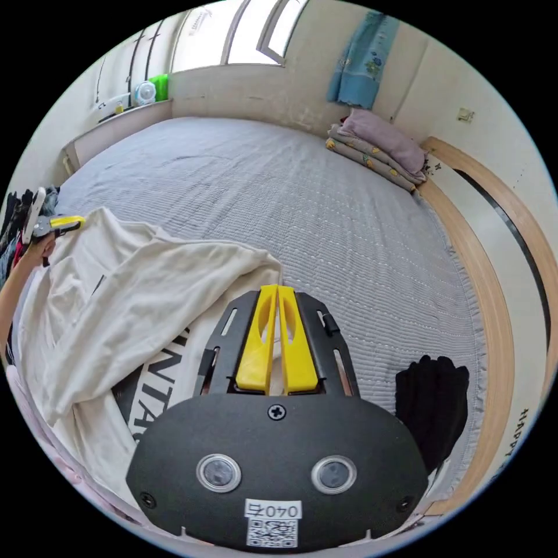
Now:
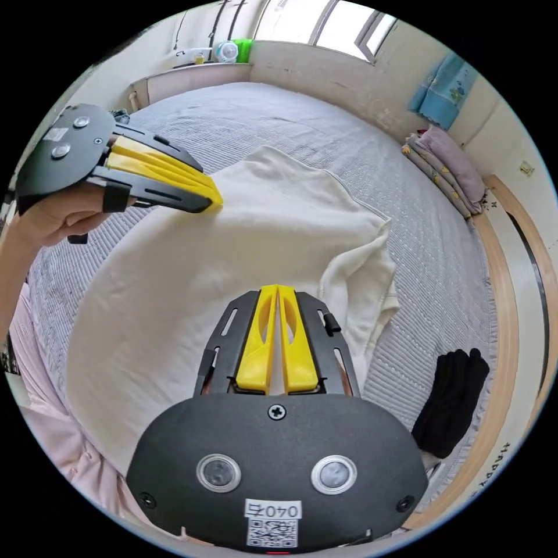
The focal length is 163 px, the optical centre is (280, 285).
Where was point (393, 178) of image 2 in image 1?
[309, 180]
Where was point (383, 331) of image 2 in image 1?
hidden
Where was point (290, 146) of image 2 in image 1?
[183, 189]
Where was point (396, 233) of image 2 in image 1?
[305, 249]
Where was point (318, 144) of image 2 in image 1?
[216, 174]
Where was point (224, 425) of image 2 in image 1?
on the gripper
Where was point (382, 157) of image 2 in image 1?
[298, 162]
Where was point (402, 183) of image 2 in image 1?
[322, 182]
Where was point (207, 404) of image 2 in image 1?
on the gripper
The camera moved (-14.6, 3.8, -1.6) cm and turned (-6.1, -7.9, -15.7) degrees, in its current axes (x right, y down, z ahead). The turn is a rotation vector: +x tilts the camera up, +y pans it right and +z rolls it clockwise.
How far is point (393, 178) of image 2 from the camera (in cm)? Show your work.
In image 1: (309, 180)
Lens distortion: too large to triangulate
Depth by eye: about 40.8 cm
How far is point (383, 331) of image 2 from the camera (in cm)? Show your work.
In image 1: hidden, so can't triangulate
Depth by eye: about 21.2 cm
